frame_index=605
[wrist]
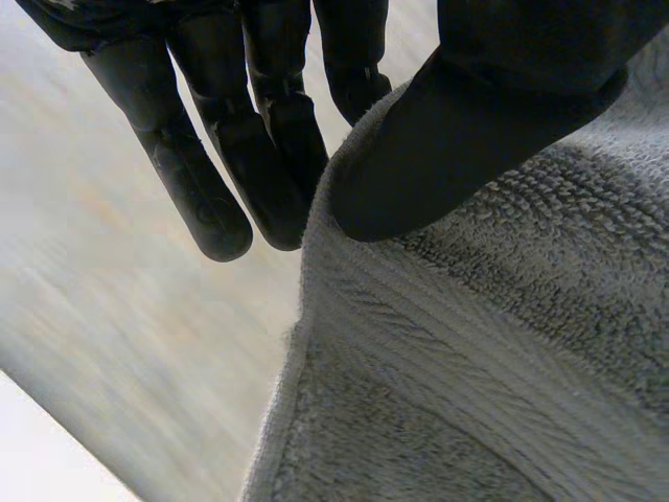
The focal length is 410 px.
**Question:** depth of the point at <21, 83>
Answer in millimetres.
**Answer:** Maybe 502mm.

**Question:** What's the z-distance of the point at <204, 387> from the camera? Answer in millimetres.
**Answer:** About 510mm from the camera.

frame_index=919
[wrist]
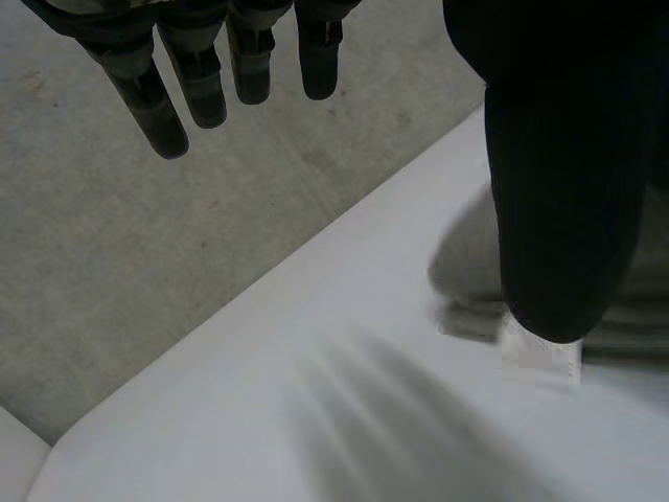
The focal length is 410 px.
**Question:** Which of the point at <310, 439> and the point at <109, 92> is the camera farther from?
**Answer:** The point at <109, 92>, by depth.

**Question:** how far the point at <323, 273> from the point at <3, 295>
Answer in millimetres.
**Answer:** I get 448mm.

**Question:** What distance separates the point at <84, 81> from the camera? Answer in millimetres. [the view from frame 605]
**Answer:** Depth: 507mm.

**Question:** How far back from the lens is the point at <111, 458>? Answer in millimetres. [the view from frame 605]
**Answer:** Estimated at 500mm.

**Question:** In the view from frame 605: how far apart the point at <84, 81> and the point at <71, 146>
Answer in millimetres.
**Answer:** They're about 84mm apart.

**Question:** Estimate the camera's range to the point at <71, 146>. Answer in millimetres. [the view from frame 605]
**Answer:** Estimated at 505mm.

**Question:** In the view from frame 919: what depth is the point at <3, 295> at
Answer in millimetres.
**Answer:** About 566mm from the camera.

